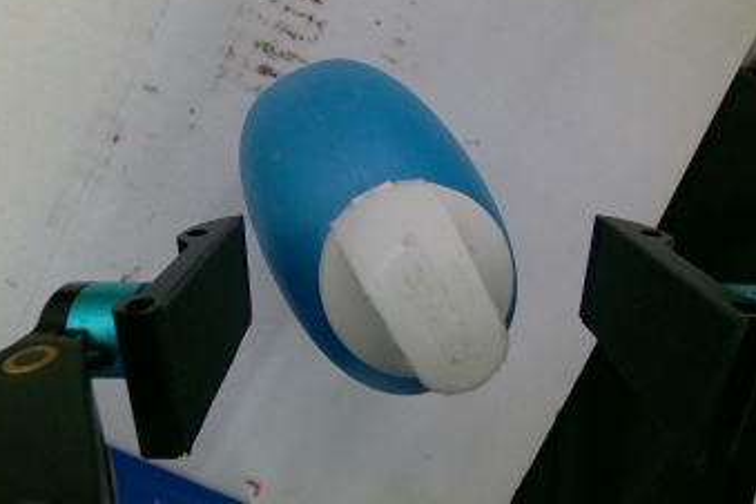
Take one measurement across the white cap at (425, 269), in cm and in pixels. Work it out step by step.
Physical size ≈ 3.2 cm
Edges: (391, 373), (451, 191)
Apparent size = √((451 - 391)² + (373 - 191)²) = 192 px
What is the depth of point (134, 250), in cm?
25.8
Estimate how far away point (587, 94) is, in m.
0.274
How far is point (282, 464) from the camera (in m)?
0.277
